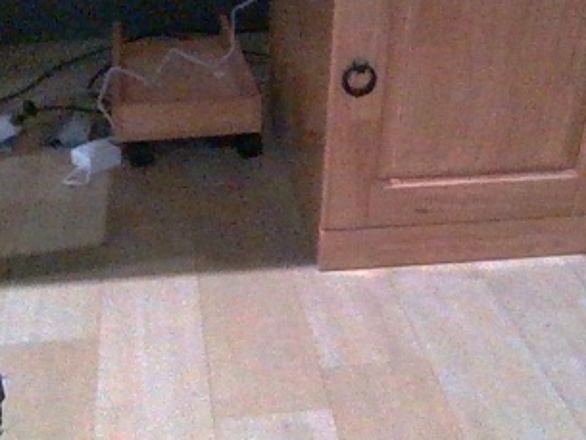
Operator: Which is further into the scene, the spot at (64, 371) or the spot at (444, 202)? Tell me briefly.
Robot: The farther one is the spot at (444, 202).
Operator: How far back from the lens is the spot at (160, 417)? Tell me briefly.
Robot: The spot at (160, 417) sits about 32.5 in away.
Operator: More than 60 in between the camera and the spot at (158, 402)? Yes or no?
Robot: No.
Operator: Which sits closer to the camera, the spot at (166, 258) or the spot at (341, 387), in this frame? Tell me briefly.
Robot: It's the spot at (341, 387).
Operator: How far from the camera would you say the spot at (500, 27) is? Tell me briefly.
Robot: That's 36.0 in.
